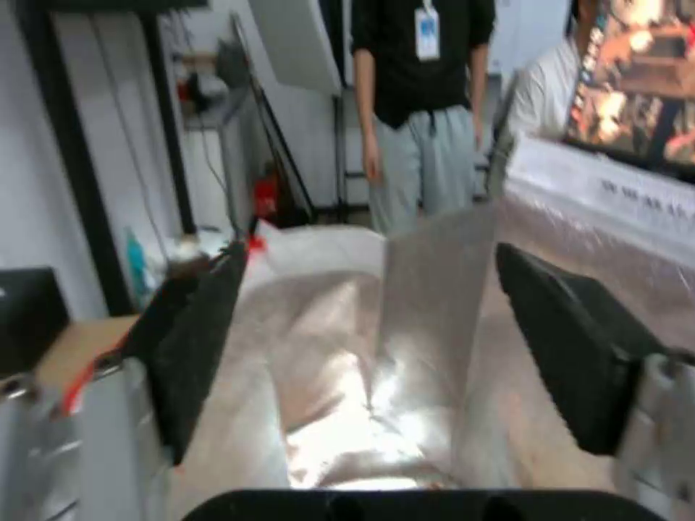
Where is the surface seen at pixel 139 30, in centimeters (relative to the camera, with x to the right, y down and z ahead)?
(-63.2, -52.2, 105.8)

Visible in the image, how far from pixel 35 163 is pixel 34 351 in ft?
1.042

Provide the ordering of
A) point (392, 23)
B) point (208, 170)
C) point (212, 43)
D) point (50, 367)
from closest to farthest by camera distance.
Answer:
point (50, 367) → point (392, 23) → point (208, 170) → point (212, 43)

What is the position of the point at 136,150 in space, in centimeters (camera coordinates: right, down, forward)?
(-62.6, -24.3, 103.7)

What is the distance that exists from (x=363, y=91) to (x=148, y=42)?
743mm

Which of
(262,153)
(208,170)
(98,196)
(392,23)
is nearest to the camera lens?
(98,196)

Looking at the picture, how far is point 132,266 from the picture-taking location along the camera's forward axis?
95.7cm

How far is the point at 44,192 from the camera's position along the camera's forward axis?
73.6cm

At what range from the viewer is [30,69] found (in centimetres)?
70.2

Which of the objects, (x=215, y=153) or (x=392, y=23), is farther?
(x=215, y=153)

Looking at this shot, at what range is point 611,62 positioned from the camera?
1.022m

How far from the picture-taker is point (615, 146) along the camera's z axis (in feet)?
3.380

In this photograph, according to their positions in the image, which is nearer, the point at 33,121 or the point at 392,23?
the point at 33,121

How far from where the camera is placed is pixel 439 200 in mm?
1476

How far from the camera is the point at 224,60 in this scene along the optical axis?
7.256ft

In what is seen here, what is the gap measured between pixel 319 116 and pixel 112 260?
6.389 ft

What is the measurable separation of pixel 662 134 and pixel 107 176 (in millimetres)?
1493

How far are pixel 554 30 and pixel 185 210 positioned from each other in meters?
2.661

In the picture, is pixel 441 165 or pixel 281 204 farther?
pixel 281 204

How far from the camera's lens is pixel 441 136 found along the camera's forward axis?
1.381 metres

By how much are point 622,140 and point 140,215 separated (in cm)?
144.1

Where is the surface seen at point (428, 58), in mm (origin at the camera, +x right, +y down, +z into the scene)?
(299, -555, 1288)

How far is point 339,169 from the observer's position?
2356 millimetres
